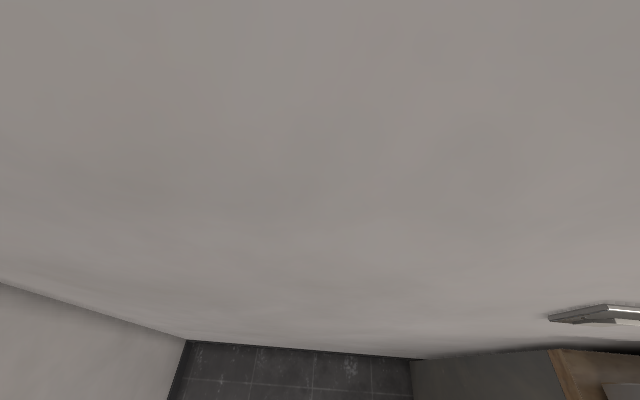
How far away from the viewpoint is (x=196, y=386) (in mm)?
1177

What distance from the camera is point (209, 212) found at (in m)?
0.188

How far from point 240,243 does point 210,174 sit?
0.099 m

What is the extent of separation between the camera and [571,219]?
164mm

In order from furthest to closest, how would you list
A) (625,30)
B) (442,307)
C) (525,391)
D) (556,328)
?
(525,391)
(556,328)
(442,307)
(625,30)

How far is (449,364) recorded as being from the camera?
38.42 inches

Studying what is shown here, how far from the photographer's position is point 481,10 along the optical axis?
0.249ft

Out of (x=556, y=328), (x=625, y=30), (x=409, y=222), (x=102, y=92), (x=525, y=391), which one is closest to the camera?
(x=625, y=30)

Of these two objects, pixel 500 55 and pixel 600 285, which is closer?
pixel 500 55

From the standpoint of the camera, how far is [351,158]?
13.1 centimetres

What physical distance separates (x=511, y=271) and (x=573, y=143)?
0.177 meters

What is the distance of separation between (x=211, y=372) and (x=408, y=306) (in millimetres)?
1268

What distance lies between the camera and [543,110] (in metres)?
0.102

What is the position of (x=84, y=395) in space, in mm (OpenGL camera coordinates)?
(-615, -510, -641)

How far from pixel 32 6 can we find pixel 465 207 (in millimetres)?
219

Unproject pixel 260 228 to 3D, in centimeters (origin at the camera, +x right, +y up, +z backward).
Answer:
(-4.9, -2.4, -20.4)

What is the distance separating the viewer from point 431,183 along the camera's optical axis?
0.471 feet

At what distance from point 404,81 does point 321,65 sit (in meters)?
0.033

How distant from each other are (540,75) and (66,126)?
21.4 cm

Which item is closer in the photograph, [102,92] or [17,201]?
[102,92]

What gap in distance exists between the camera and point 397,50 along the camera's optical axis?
0.285 ft

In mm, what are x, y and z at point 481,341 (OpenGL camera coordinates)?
(417, -365, -634)

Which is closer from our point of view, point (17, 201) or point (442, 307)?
point (17, 201)
